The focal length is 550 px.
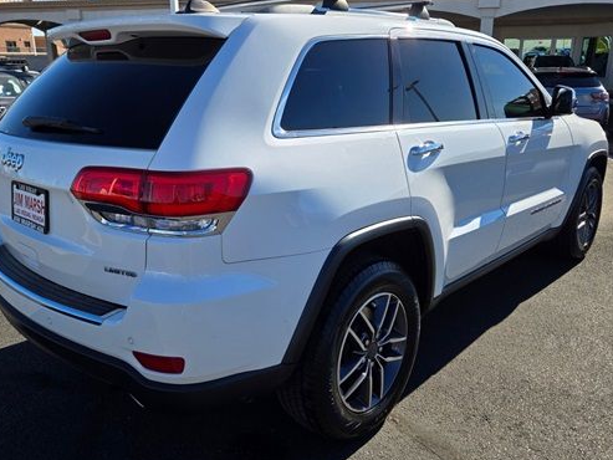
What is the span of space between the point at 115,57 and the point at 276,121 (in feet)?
2.79

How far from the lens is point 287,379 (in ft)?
7.50

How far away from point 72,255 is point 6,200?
66cm

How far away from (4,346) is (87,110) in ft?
6.50

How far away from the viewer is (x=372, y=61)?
2.60 metres

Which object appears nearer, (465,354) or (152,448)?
(152,448)

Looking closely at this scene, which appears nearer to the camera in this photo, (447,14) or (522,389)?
(522,389)

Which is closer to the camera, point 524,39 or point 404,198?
point 404,198

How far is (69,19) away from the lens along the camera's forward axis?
21.7m

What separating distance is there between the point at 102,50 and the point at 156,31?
370 millimetres

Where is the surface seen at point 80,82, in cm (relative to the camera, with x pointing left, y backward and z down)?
(100, -242, -65)

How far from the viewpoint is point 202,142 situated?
1.89 metres

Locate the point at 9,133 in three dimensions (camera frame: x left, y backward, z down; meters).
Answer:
(1.36, -2.51, -0.44)

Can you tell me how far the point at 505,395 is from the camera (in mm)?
2987

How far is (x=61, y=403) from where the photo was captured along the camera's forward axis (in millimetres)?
2878

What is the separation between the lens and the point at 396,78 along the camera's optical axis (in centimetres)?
271

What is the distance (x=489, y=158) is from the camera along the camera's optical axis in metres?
3.16

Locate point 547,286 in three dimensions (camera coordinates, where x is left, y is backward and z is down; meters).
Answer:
(-1.91, -4.43, 0.45)

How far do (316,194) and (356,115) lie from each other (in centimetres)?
54

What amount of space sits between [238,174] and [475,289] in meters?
3.01

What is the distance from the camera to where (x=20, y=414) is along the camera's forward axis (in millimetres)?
2783

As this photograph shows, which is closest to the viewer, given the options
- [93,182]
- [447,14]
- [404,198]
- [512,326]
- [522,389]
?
[93,182]

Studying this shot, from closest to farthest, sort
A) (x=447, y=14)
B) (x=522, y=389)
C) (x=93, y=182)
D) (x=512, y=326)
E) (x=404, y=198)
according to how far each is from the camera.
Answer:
(x=93, y=182), (x=404, y=198), (x=522, y=389), (x=512, y=326), (x=447, y=14)
